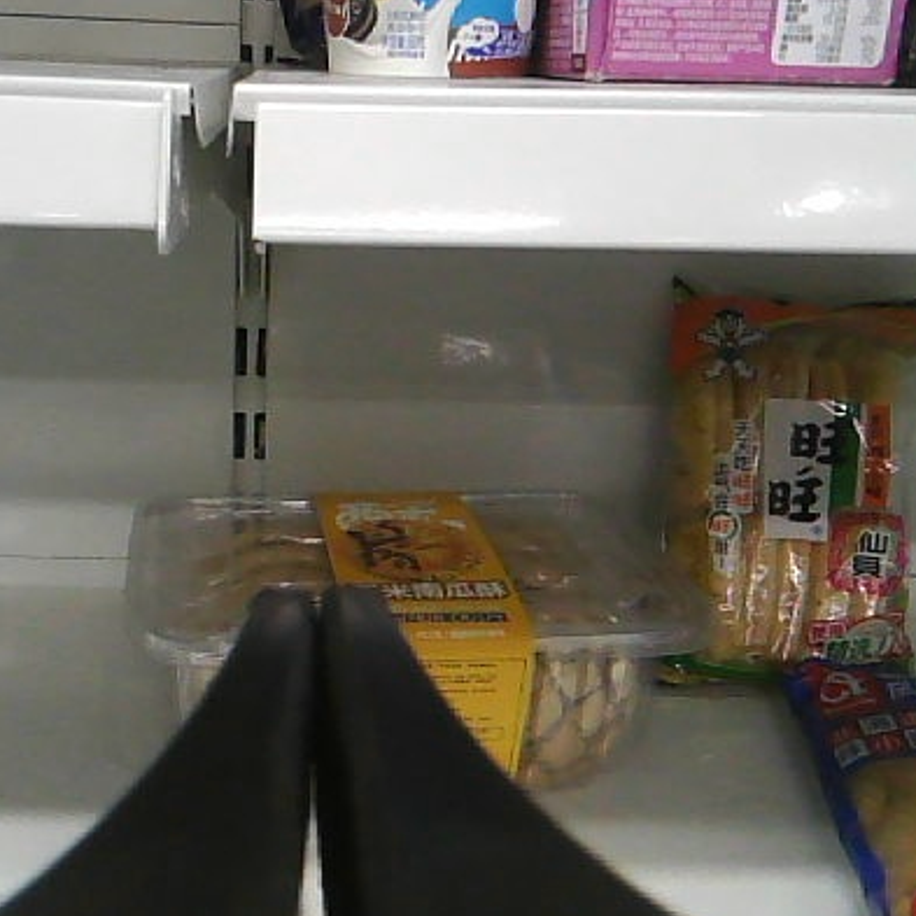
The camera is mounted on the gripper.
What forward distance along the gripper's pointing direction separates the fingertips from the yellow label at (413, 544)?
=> Approximately 13.6 in
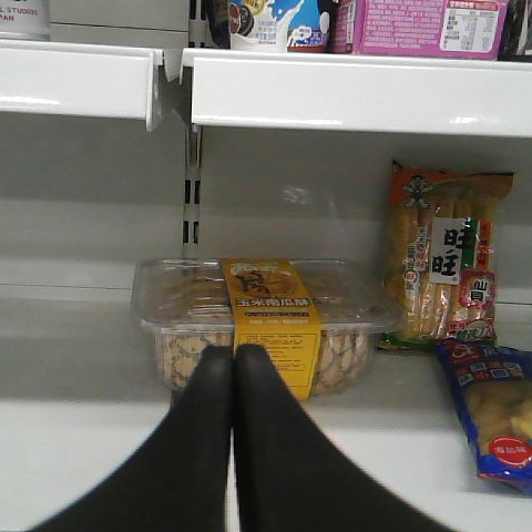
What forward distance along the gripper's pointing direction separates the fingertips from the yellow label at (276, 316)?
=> Approximately 11.9 in
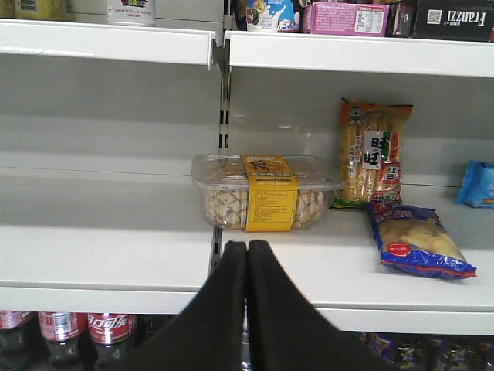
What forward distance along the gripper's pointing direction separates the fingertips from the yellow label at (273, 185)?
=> Approximately 16.3 in
